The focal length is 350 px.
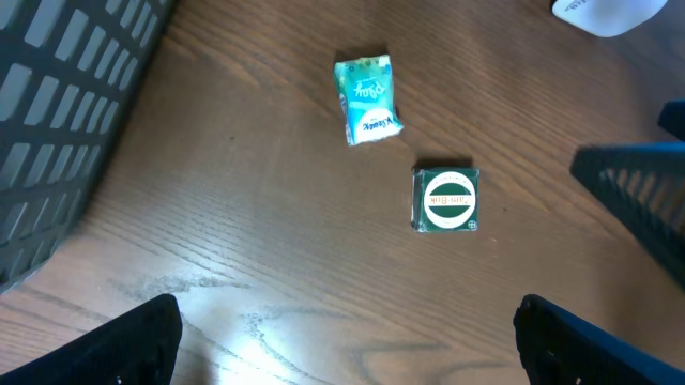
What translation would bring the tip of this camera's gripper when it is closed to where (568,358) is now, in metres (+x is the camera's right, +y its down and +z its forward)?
(0.046, 0.000, -0.026)

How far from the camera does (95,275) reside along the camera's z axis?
0.316 m

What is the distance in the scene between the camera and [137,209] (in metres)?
0.318

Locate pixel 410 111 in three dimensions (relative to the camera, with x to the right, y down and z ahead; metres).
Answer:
(0.068, -0.084, 0.358)

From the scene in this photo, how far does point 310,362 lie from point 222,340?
9.2 cm

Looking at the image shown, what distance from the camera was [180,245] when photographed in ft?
1.073

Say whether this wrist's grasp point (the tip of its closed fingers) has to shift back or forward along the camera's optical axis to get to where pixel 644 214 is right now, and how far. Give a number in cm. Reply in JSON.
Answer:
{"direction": "forward", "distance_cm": 4.9}

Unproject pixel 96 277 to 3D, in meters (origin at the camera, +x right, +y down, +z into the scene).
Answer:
(-0.227, 0.077, 0.316)

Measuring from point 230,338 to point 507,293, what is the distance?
0.303 m

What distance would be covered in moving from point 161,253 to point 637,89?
554mm

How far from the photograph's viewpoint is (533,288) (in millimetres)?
397

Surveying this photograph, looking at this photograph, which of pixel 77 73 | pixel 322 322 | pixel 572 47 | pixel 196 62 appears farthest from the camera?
pixel 572 47

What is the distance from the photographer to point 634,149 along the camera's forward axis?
14.4 centimetres

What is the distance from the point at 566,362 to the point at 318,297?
30.1 centimetres

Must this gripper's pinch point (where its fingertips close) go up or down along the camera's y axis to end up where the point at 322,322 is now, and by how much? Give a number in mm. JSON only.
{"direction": "down", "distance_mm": 99}

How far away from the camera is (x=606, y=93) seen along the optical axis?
39.8cm

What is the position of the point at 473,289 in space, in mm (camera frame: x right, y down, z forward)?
(143, 106, 383)

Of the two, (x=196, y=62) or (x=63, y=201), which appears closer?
(x=63, y=201)

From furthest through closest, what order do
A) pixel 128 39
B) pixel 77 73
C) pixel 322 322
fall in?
pixel 322 322 > pixel 128 39 > pixel 77 73

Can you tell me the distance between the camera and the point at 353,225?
35.5 cm

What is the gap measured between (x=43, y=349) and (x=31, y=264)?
0.415 ft

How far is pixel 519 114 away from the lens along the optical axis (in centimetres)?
38.0

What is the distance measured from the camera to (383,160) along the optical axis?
1.169 ft

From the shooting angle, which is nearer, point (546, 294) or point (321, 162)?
point (321, 162)

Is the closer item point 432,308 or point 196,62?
point 196,62

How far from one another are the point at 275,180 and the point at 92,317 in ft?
0.688

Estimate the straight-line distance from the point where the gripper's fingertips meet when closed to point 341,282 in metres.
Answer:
0.268
